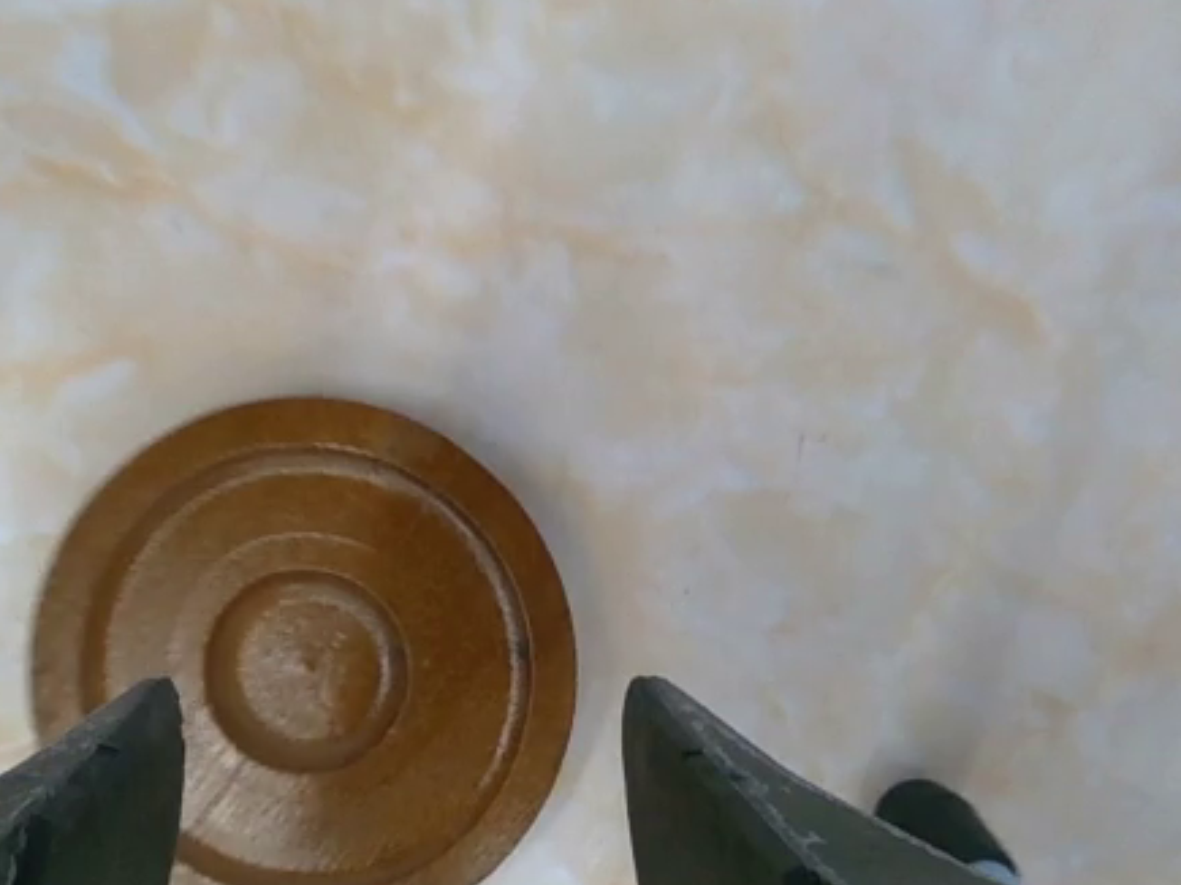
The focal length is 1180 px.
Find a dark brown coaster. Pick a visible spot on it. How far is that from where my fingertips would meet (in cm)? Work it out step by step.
Where the fingertips would meet: pixel (401, 699), depth ~ 14.9 cm
Dark brown coaster: pixel (308, 568), depth ~ 23.4 cm
Forward = object depth - fingertip depth = 23.4 - 14.9 = 8.5 cm
Right of the fingertips ~ -2.1 cm
Down from the fingertips ~ -1.4 cm
Distance = sqrt(forward**2 + right**2 + down**2) = sqrt(8.5**2 + (-2.1)**2 + (-1.4)**2) = 8.9 cm
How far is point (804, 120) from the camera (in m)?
0.240
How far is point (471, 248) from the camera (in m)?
0.242
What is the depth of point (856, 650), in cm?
24.0
